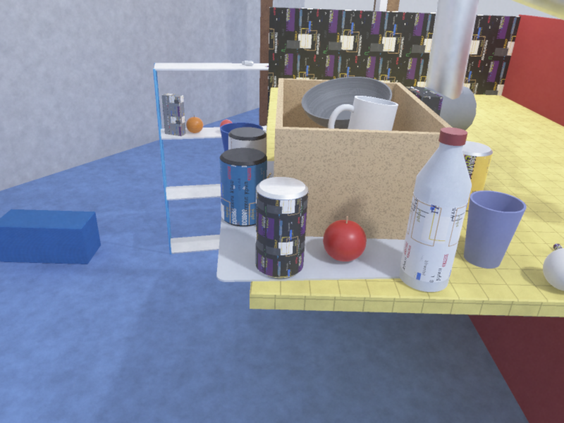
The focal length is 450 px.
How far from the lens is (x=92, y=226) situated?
7.435 feet

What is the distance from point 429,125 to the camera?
0.733 metres

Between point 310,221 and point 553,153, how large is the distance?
78.2cm

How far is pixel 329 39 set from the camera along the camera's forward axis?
5.402ft

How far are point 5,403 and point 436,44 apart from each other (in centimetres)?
167.7

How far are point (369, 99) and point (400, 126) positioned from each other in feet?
0.586

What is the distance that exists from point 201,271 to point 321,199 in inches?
63.95

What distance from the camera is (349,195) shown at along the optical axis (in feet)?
2.198

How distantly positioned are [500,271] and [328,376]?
113.4 centimetres

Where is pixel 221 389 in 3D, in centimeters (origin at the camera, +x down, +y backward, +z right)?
(61.9, -156.9, -21.2)

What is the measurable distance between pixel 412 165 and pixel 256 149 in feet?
0.843

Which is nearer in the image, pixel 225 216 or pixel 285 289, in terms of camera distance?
pixel 285 289

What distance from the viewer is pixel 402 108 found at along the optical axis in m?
0.903

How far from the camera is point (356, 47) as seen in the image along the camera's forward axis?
5.442 ft

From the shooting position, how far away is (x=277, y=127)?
0.629 m

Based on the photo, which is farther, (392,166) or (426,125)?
(426,125)

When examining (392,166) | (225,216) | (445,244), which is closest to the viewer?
(445,244)

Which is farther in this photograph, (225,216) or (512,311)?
(225,216)

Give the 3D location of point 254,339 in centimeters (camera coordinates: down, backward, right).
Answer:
(51.0, -179.5, -10.8)

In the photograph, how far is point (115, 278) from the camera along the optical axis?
2131 millimetres

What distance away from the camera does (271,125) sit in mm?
1256

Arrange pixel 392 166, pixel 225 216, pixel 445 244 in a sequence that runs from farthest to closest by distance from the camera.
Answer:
pixel 225 216
pixel 392 166
pixel 445 244

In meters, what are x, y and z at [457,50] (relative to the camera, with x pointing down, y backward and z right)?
(-0.348, -0.974, 0.379)
